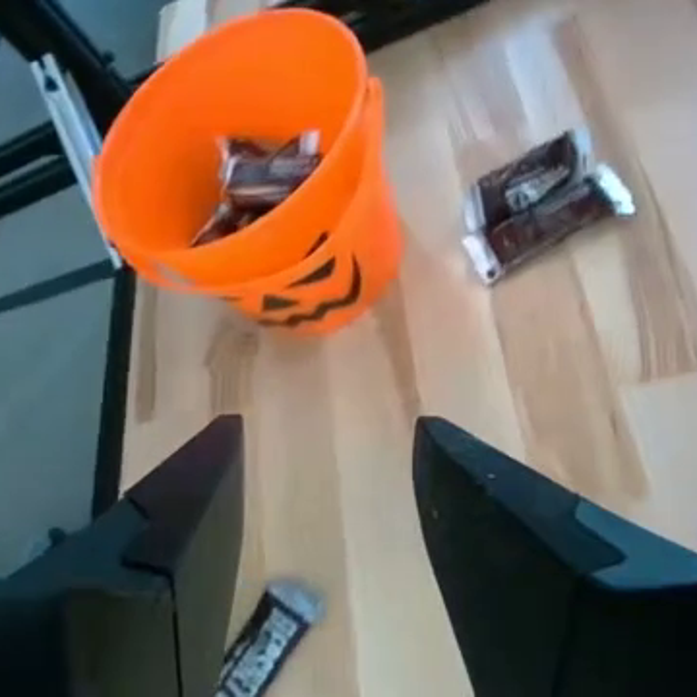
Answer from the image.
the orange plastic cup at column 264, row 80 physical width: 141 millimeters
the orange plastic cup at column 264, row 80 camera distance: 343 millimeters
